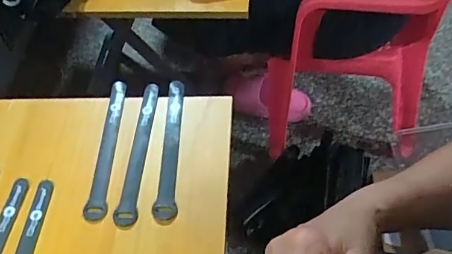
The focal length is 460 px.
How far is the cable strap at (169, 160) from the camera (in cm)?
55.0
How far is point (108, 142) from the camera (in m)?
0.55
